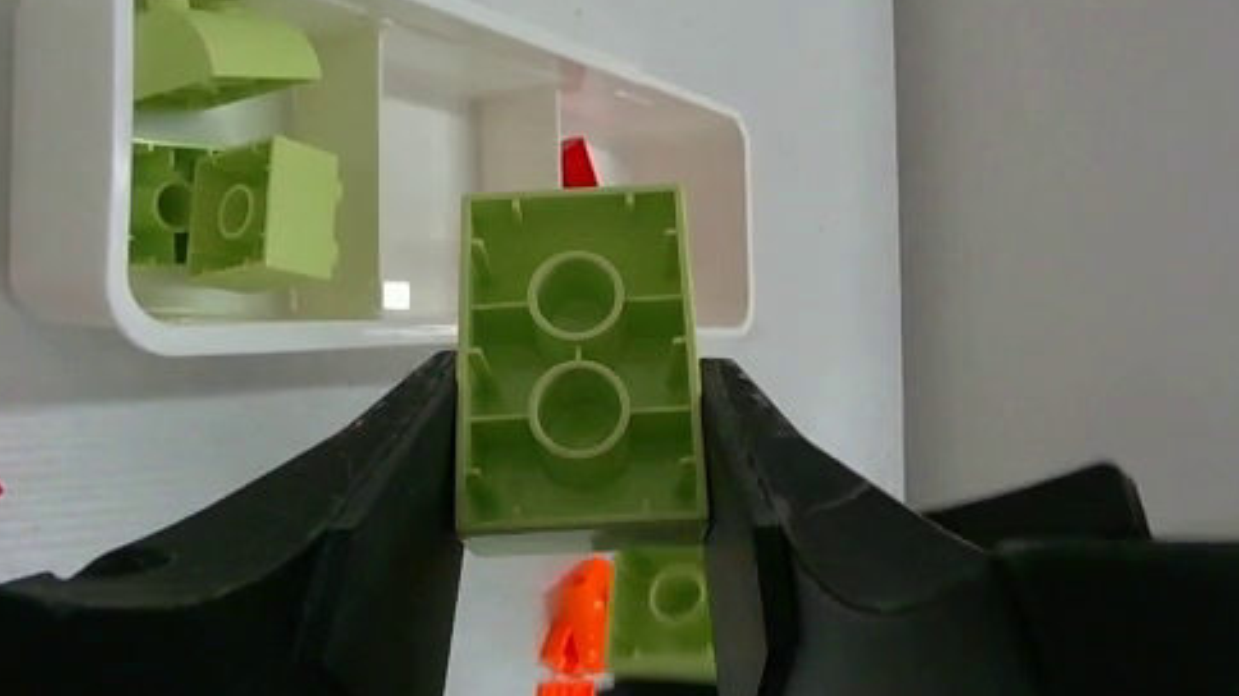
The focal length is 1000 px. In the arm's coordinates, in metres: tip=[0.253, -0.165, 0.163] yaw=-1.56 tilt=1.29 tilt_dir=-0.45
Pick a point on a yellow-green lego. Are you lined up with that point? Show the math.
Yellow-green lego: pixel (577, 333)
Where the gripper would land, going straight down: (37, 393)
Offset right in the image: about -0.016 m, ignoring height (the point only appears right of the landing spot because of the viewpoint)
Offset up in the image: about 0.005 m
Image right, in the arm's axes = (cos(yaw), sin(yaw)) = (cos(-1.56), sin(-1.56)) = (0.011, -1.000)
Image up, in the arm's axes = (-sin(yaw), cos(yaw)) = (1.000, 0.011)
Move = offset right * image right + offset up * image up = -0.016 * (0.011, -1.000) + 0.005 * (1.000, 0.011) = (0.005, 0.016) m
Goal = tip + move = (0.253, -0.165) + (0.005, 0.016) = (0.258, -0.149) m
Distance to move = sqrt(0.005^2 + 0.016^2) = 0.017 m
Lined up (within 0.02 m)? 0.017 < 0.02, so yes
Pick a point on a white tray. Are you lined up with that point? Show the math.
White tray: pixel (65, 188)
Where the gripper would land, going straight down: (37, 393)
Offset right in the image: about -0.019 m, ignoring height (the point only appears right of the landing spot because of the viewpoint)
Offset up in the image: about 0.042 m
Image right, in the arm's axes = (cos(yaw), sin(yaw)) = (cos(-1.56), sin(-1.56)) = (0.011, -1.000)
Image up, in the arm's axes = (-sin(yaw), cos(yaw)) = (1.000, 0.011)
Move = offset right * image right + offset up * image up = -0.019 * (0.011, -1.000) + 0.042 * (1.000, 0.011) = (0.042, 0.019) m
Goal = tip + move = (0.253, -0.165) + (0.042, 0.019) = (0.295, -0.146) m
Distance to move = sqrt(0.042^2 + 0.019^2) = 0.046 m
Lined up (within 0.02 m)? 0.046 >= 0.02, so no
